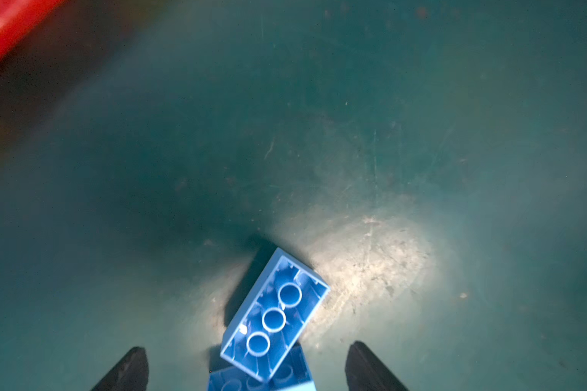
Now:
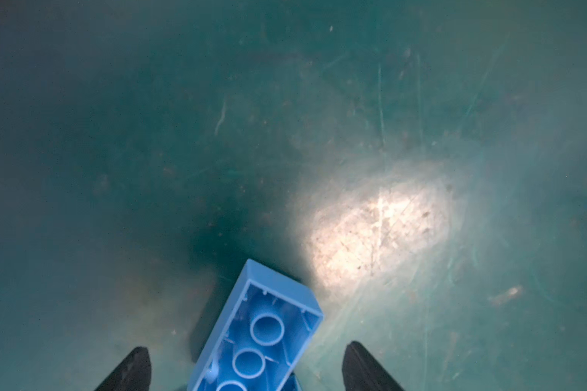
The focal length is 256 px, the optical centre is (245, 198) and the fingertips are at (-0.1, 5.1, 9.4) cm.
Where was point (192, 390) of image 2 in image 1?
[229, 340]
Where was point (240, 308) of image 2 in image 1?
[273, 277]
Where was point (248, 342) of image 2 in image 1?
[274, 304]
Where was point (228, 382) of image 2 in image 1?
[257, 333]
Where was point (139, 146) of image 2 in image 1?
[211, 160]
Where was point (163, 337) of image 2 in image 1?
[205, 304]
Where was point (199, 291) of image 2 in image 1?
[237, 270]
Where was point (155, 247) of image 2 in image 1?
[211, 232]
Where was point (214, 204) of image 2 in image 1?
[257, 206]
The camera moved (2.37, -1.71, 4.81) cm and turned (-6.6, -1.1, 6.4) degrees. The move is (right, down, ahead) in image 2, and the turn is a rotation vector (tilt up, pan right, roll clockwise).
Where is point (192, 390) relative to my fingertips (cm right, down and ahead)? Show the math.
In image 1: (229, 340)
Lens distortion: small
Without the rotation = (229, 340) rotated by (6.6, 1.1, -6.4) degrees = (248, 304)
Shift in y = 304 - 390 = -86 px
Pixels from centre = 304 - 198 = 106 px
Depth = (focal length * move down - pixels from centre * move ahead) / shift = (256 * (-1.71) - 106 * 4.81) / (-86) = (-437.76 - 509.86) / (-86) = -947.62 / (-86) = 11.0 cm
Right of the camera ~ -2.3 cm
Down from the camera ~ 7.7 cm
From the fingertips = (right, down, depth) - fingertips = (-2.3, 7.7, 11.0) - (-0.1, 5.1, 9.4) = (-2.2, 2.6, 1.6) cm
Between the fingers? no
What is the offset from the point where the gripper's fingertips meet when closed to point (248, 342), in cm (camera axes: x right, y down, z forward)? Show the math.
In image 1: (274, 304)
Lens distortion: small
Without the rotation = (274, 304) rotated by (6.6, 1.1, -6.4) degrees = (287, 267)
Shift in y = 267 - 342 = -75 px
Pixels from centre = 267 - 198 = 69 px
Depth = (focal length * move down - pixels from centre * move ahead) / shift = (256 * (-1.71) - 69 * 4.81) / (-75) = (-437.76 - 331.89) / (-75) = -769.65 / (-75) = 10.3 cm
Right of the camera ~ 0.1 cm
Down from the camera ~ 5.4 cm
From the fingertips = (right, down, depth) - fingertips = (0.1, 5.4, 10.3) - (-0.1, 5.1, 9.4) = (0.2, 0.3, 0.9) cm
Between the fingers? maybe
